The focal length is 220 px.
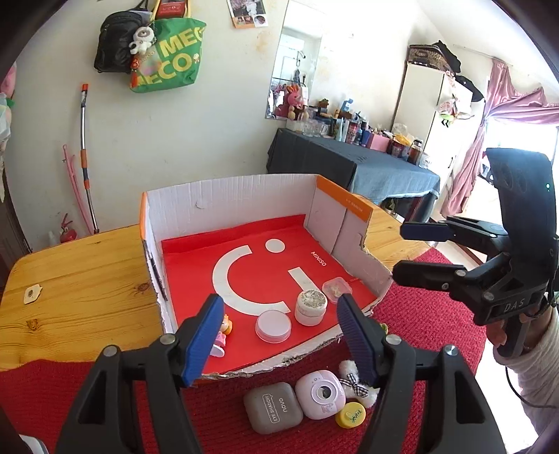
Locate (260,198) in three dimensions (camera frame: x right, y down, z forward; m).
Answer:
(-0.032, -0.069, 0.332)

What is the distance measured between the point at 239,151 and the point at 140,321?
1.20 m

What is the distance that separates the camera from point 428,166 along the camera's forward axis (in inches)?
53.71

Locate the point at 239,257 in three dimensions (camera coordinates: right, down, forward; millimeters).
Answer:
(-62, 23, 320)

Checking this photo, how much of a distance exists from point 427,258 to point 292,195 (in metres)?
0.34

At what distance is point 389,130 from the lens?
5.434 ft

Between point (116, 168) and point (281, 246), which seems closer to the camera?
point (281, 246)

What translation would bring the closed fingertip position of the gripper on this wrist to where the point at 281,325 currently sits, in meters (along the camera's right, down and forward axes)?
(0.002, 0.056, 0.092)

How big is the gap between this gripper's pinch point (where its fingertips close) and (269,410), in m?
0.12

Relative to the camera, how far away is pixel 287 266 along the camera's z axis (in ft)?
1.06

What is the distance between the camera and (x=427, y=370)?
5.6cm

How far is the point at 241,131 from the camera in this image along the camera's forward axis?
1.13m

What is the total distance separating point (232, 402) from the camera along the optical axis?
16.0 cm

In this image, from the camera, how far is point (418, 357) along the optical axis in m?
0.06

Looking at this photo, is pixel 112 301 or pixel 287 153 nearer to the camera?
pixel 112 301

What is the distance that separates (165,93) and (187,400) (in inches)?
47.13

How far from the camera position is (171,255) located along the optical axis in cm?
29.2

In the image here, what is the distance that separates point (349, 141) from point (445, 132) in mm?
967

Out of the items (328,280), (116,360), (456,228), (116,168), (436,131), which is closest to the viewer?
(116,360)

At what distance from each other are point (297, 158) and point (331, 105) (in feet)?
1.96

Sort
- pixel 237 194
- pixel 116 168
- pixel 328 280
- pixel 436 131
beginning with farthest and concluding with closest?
1. pixel 436 131
2. pixel 116 168
3. pixel 237 194
4. pixel 328 280

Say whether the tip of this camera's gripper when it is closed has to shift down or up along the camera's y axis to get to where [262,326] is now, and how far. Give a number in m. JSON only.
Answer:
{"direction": "down", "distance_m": 0.055}

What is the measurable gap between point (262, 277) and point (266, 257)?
42 millimetres

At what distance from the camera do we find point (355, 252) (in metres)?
0.31

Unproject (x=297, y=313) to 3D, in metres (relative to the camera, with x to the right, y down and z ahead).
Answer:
(0.020, 0.082, 0.239)

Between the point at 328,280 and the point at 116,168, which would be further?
the point at 116,168

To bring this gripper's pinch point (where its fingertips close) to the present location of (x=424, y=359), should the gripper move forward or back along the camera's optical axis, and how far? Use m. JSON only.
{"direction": "back", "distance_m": 0.070}
